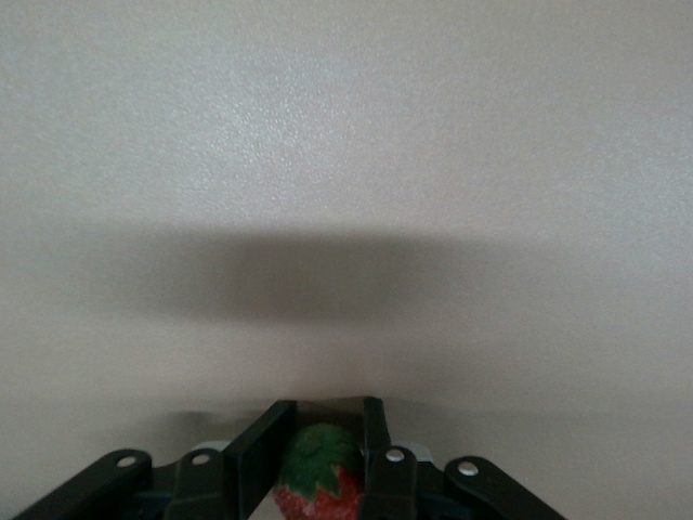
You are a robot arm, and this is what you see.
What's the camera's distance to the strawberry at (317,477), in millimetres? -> About 125 millimetres.
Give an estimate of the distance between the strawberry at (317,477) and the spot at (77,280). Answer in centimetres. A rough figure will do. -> About 10 centimetres.
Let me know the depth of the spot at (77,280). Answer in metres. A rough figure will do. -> About 0.14 metres.
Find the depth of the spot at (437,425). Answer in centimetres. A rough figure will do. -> About 16 centimetres.
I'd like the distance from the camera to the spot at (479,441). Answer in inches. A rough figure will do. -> About 6 inches.
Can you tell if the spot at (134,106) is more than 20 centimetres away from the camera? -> Nope.
